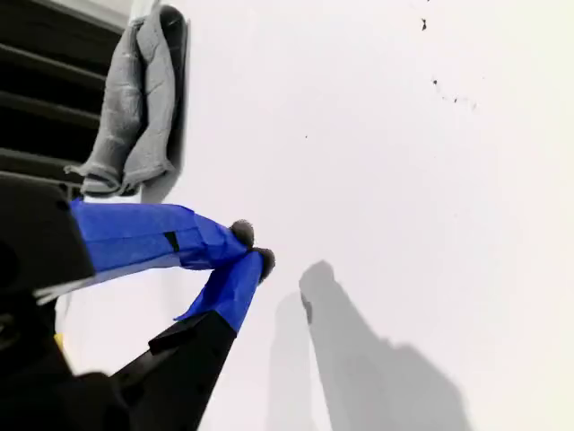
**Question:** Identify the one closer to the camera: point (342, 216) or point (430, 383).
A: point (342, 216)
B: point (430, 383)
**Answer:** B

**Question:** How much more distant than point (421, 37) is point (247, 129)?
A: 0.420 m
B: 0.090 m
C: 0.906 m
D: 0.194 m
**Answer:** B

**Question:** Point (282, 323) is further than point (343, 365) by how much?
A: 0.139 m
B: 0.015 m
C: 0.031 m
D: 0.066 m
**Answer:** C

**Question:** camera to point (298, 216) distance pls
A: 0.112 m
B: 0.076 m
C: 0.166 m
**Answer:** C

